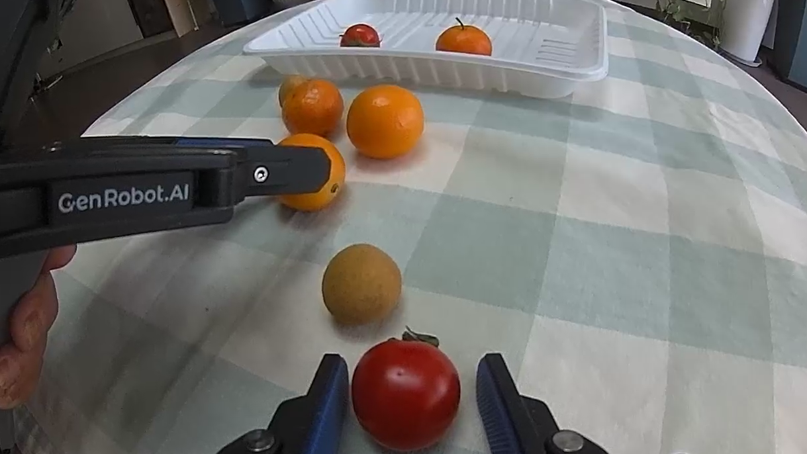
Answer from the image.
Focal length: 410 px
The true width of the dull yellow-brown round fruit at <363, 278> is 27 mm.
Between the white tray and the dull yellow-brown round fruit at <363, 278>, the greater distance from the camera belongs to the white tray.
The estimated distance from the dull yellow-brown round fruit at <363, 278> to the white tray at <547, 34> is 302 mm.
